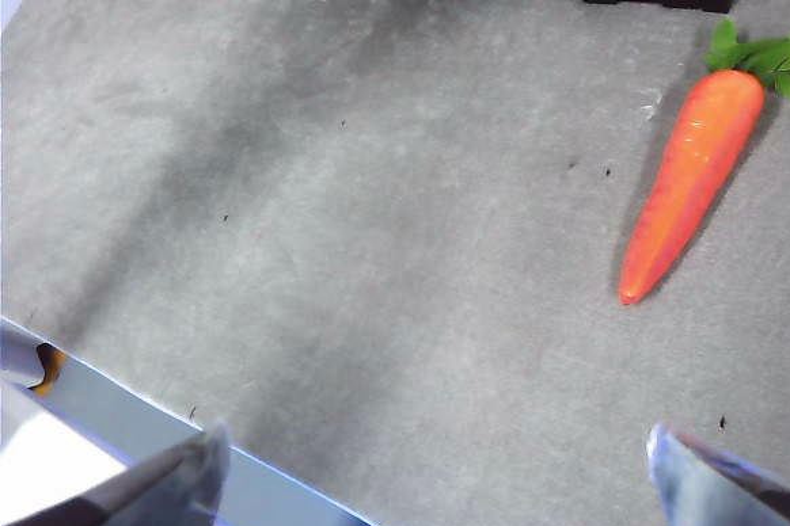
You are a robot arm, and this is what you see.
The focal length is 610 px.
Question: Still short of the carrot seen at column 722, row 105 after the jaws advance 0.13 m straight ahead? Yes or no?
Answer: Yes.

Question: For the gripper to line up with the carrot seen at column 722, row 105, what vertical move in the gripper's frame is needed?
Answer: 0.063 m up relative to the gripper axis.

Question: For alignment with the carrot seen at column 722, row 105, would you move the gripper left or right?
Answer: Going by the photo, right.

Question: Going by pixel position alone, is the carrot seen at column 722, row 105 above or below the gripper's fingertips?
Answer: The carrot seen at column 722, row 105 appears above the gripper's fingertips in the frame.

